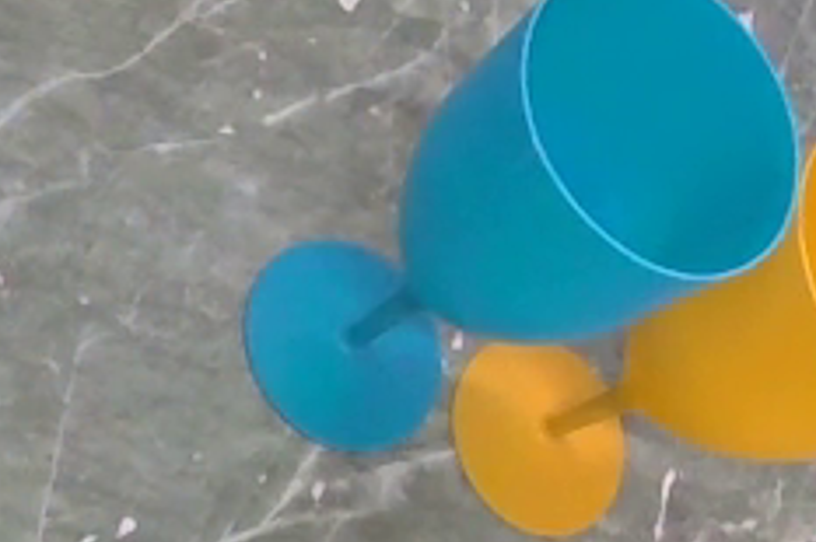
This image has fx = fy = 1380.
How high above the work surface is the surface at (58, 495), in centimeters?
The surface at (58, 495) is 0.0 centimeters above the work surface.
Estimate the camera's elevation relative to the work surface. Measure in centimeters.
The camera is 38.2 centimeters above the work surface.
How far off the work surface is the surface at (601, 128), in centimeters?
The surface at (601, 128) is 12.0 centimeters above the work surface.
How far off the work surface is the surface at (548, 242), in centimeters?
Relative to the work surface, the height of the surface at (548, 242) is 15.0 centimeters.
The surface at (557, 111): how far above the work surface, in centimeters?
Measured up from the work surface, the surface at (557, 111) is at 11.6 centimeters.
